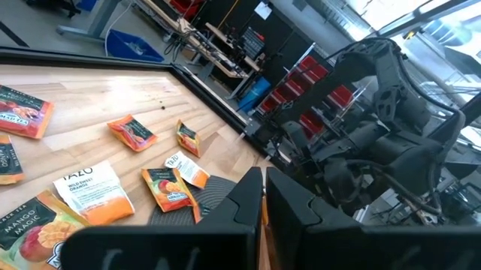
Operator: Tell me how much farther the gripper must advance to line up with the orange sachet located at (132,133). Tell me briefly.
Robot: That'd be 0.283 m.
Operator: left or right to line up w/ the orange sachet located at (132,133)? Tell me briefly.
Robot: Hmm, left.
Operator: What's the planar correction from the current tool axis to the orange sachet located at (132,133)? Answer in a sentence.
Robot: The gripper should go 0.193 m to the left and 0.076 m down.
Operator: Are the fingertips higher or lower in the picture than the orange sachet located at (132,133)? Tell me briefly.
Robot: In the picture, the fingertips appear lower than the orange sachet located at (132,133).
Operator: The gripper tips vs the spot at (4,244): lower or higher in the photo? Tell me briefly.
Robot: In the photo, the gripper tips appear higher than the spot at (4,244).
